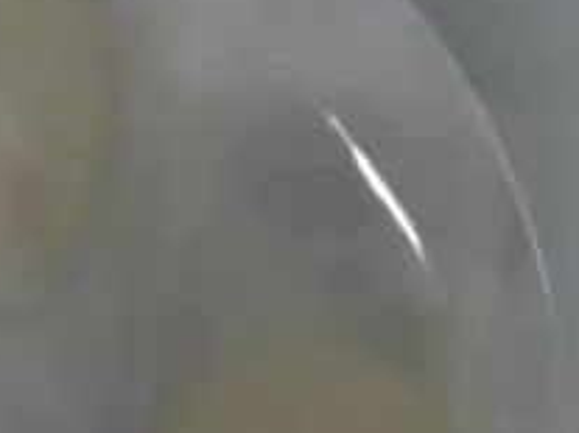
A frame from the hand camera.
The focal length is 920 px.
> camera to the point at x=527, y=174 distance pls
Roughly 273 mm.
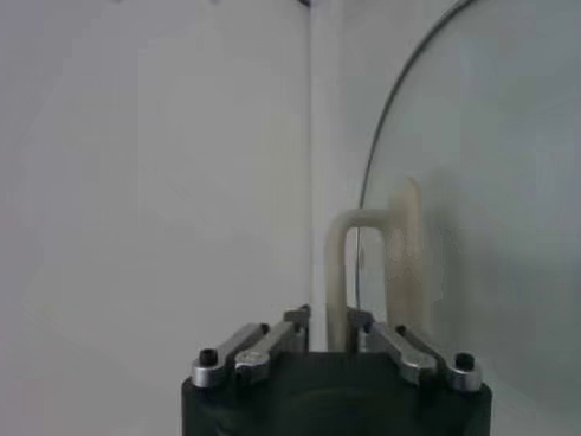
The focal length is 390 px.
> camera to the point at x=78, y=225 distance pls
Roughly 506 mm.
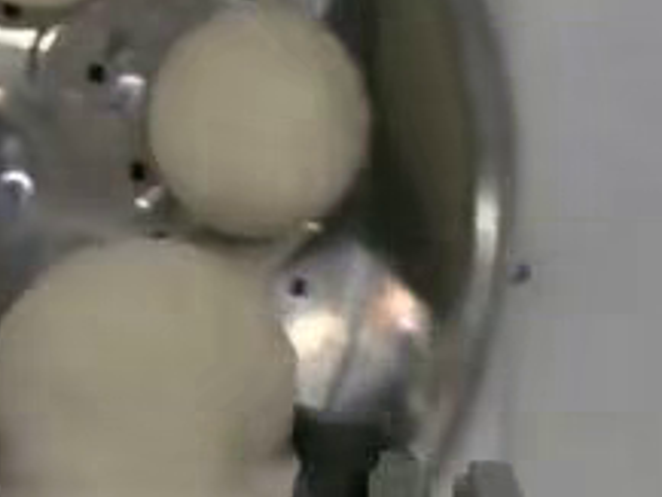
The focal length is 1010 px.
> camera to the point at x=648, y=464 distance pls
Roughly 550 mm.
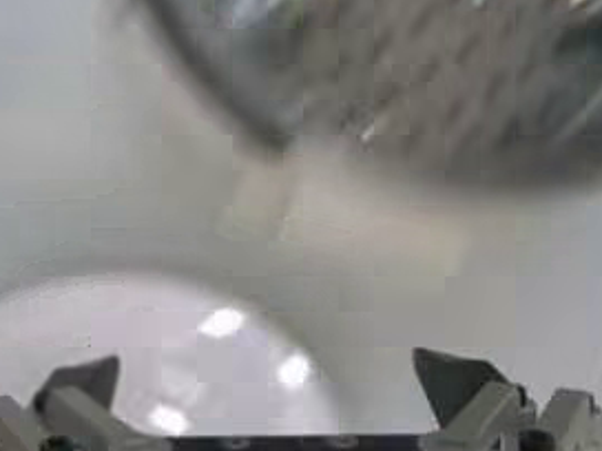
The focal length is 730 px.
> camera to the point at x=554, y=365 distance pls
Roughly 553 mm.
